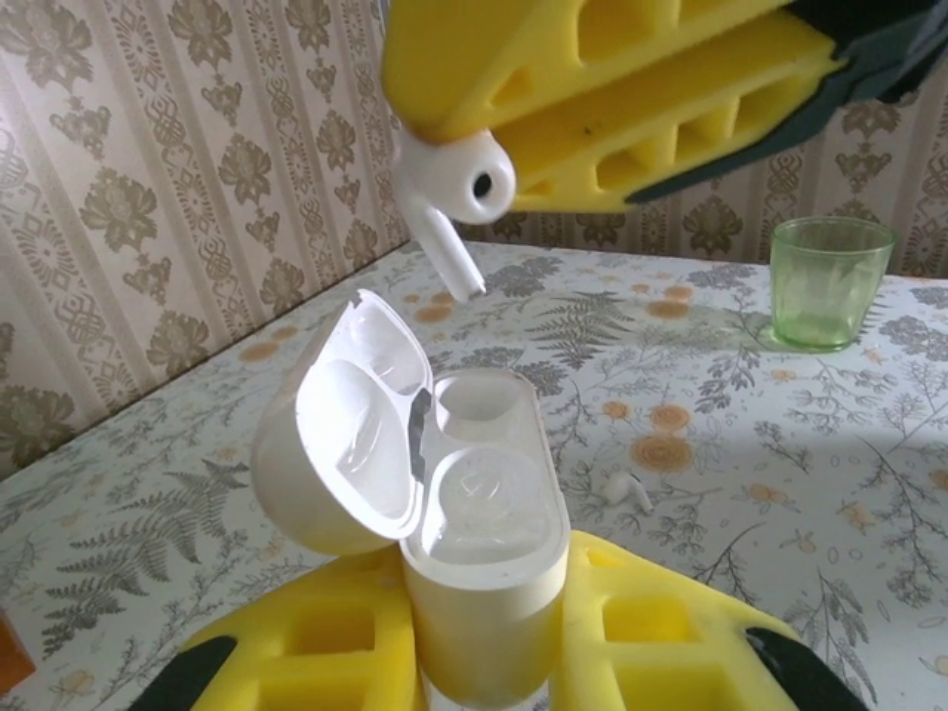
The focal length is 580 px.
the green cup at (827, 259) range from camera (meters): 0.414
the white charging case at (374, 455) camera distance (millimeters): 72
